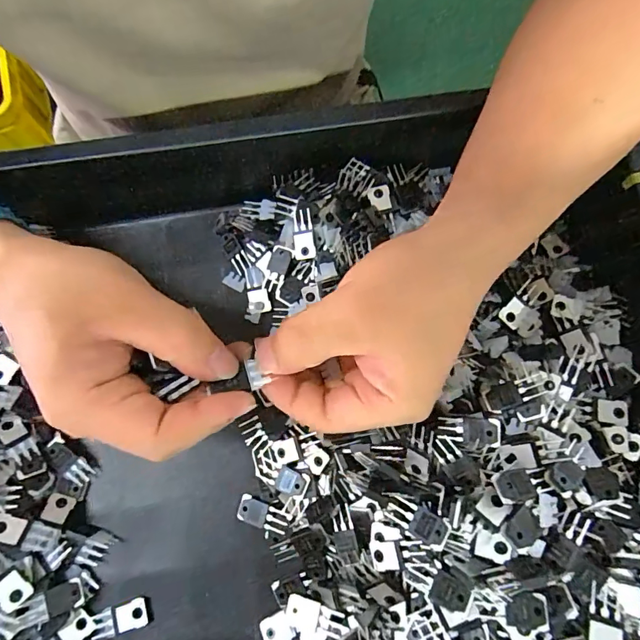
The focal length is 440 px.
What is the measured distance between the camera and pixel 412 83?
52.4cm

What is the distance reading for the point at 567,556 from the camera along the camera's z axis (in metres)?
0.224

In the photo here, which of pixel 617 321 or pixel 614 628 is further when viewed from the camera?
pixel 617 321

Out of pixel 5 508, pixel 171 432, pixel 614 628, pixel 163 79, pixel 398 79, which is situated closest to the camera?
pixel 171 432

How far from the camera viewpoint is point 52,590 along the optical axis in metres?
0.265

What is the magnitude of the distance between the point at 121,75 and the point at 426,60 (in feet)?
1.162

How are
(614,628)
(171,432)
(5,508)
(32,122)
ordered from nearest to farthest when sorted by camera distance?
(171,432) → (614,628) → (5,508) → (32,122)

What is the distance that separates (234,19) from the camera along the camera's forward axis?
0.889ft

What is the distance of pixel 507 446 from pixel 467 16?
1.481 ft

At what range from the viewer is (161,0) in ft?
0.817

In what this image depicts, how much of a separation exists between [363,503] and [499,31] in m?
0.477

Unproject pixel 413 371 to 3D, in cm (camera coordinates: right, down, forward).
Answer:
(4.1, 2.2, 19.3)

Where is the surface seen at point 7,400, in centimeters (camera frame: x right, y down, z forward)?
(-20.4, 5.3, 28.9)

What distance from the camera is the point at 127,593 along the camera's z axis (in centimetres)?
27.7

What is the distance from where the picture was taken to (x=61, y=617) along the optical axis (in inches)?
10.45

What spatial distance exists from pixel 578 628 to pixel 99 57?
426mm

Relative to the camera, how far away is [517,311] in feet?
0.950

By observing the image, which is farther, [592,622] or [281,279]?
[281,279]

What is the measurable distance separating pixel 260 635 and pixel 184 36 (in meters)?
0.371

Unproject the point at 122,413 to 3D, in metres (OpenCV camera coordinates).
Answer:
(-0.081, 0.038, 0.181)

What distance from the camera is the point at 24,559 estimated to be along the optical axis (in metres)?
0.263

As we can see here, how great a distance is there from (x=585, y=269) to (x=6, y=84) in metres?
1.305
